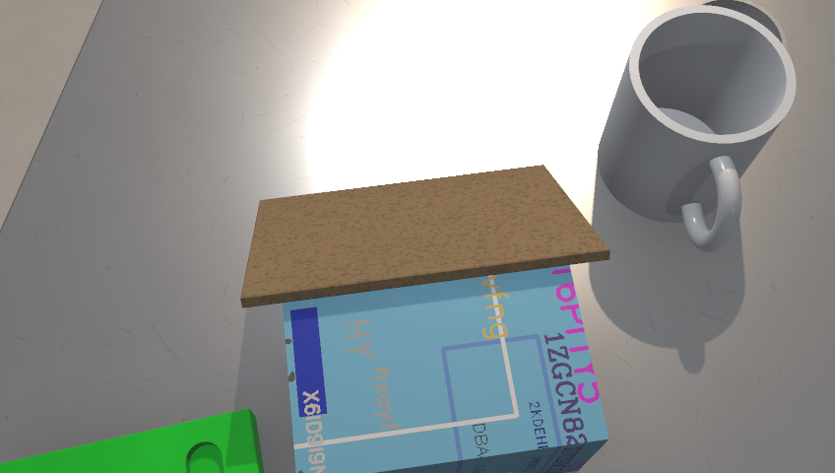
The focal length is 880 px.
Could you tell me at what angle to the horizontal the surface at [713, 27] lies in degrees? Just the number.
90
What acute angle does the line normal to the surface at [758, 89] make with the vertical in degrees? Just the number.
90
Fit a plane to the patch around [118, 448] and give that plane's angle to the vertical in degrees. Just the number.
90
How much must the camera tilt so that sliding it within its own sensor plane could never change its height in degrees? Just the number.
24
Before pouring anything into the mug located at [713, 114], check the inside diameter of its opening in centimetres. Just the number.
6.6
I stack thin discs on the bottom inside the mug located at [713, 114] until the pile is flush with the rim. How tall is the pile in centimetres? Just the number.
8.1
